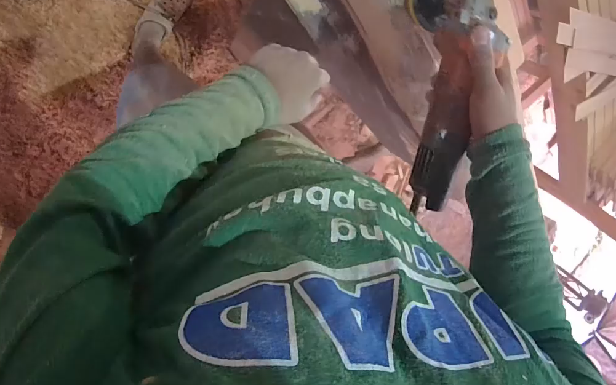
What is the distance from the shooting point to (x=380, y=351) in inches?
6.64

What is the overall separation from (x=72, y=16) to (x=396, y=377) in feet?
3.608

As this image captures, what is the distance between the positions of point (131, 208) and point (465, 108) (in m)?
0.334

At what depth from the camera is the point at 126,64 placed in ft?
3.194

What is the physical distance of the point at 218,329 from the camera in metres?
0.161

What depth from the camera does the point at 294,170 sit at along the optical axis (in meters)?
0.300

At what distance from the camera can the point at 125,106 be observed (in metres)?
0.600

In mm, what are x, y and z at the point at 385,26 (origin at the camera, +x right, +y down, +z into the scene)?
(99, -221, 461)

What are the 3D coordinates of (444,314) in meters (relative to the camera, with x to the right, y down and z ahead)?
(0.079, 0.072, 0.202)

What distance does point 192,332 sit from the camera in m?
0.161

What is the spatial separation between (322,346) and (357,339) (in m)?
0.021

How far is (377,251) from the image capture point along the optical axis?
0.737ft

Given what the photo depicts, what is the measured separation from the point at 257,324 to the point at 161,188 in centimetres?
16.8

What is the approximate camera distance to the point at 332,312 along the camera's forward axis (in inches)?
7.16

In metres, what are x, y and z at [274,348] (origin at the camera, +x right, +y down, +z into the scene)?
(-0.015, 0.067, 0.153)

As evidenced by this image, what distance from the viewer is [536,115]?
2.850 meters

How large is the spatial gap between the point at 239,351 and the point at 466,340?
124mm

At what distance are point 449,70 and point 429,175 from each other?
0.403ft
